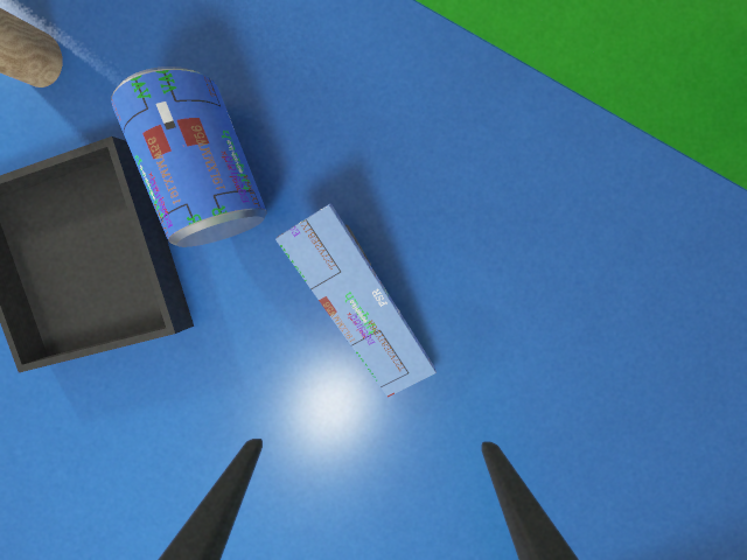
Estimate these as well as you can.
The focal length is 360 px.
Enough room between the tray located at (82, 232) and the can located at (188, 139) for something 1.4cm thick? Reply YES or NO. YES.
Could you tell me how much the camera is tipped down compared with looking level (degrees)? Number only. 80
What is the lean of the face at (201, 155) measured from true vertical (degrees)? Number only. 53
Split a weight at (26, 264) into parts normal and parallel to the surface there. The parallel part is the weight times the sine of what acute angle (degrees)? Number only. 0
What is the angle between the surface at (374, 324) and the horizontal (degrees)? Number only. 15
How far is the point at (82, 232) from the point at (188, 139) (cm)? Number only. 17.7
